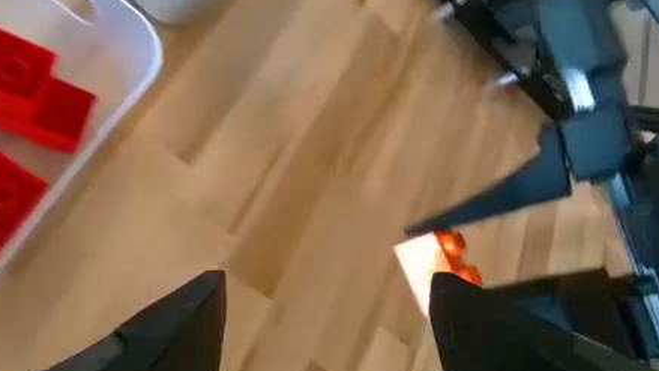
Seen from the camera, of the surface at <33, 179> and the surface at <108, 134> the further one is the surface at <108, 134>.
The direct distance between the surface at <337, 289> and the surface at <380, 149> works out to 12.9 centimetres.
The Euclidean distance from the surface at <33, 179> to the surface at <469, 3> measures 43.8 centimetres.
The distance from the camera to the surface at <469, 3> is 50.9 centimetres.
